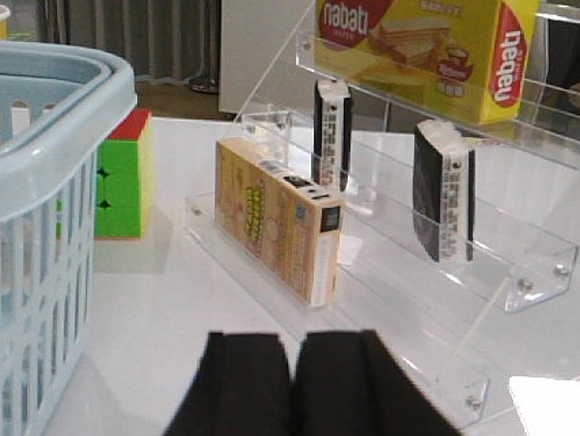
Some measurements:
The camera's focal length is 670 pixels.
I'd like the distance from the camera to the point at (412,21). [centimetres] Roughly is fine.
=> Estimated at 47 cm.
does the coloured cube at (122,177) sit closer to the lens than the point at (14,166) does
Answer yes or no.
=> no
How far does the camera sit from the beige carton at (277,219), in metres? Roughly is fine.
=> Estimated at 0.50 m.
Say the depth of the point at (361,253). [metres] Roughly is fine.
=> 0.58 m or so.
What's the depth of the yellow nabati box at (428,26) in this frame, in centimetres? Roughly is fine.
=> The yellow nabati box at (428,26) sits about 46 cm away.
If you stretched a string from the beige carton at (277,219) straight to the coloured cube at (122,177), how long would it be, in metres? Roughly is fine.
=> Roughly 0.14 m in a straight line.
